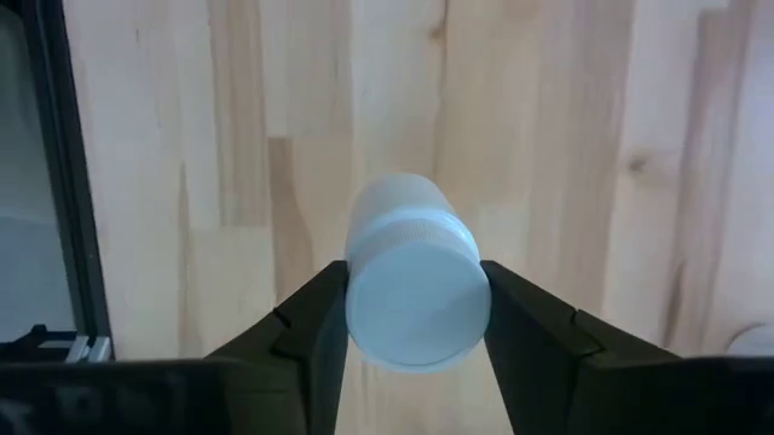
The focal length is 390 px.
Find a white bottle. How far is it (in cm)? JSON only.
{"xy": [415, 280], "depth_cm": 9.0}
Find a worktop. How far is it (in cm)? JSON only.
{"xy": [569, 144], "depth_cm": 19.5}
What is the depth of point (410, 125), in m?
0.195
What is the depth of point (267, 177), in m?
0.202
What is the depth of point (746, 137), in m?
0.192
